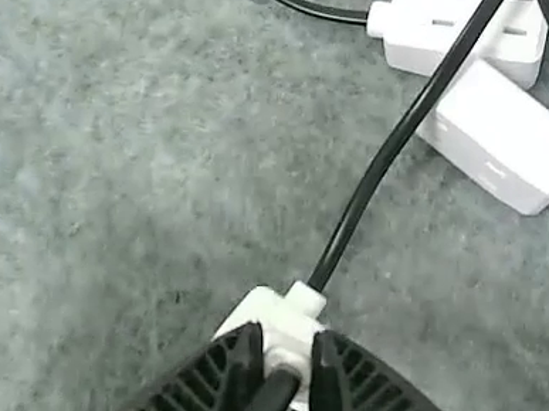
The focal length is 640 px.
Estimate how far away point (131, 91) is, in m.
0.229
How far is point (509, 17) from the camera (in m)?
0.194
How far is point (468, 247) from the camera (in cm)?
20.4
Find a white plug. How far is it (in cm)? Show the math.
Pixel: (487, 125)
Edge pixels: (485, 187), (546, 109)
Size in pixels = √((546 - 485)² + (187 - 109)²) = 99 px
True size ≈ 3.0 cm
Depth = focal length × true size / size in pixels = 640 × 3.0 / 99 = 19.4 cm
